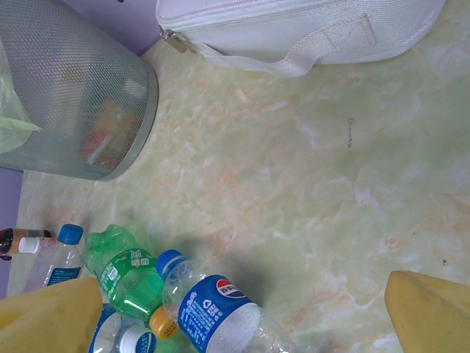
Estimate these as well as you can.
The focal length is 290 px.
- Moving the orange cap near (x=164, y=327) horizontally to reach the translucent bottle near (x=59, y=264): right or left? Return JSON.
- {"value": "left"}
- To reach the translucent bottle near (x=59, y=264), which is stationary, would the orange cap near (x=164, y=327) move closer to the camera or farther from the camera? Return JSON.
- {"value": "farther"}
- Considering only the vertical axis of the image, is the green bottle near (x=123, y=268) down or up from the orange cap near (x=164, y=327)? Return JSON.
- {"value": "up"}
